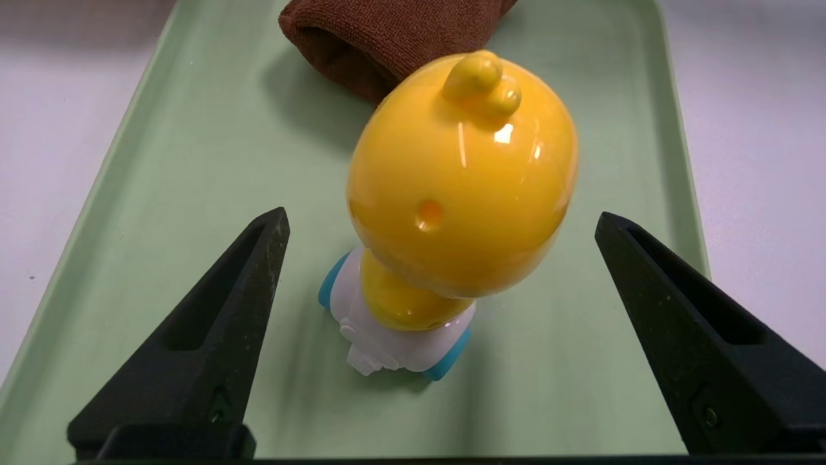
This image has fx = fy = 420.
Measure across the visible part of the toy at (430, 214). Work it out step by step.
Actual span ≈ 4.3 cm
Edges: (349, 179), (540, 262)
Apparent span = √((540 − 349)² + (262 − 179)²) = 208 px
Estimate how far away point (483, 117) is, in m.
0.072
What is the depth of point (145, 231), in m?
0.179
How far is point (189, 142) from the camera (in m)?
0.196
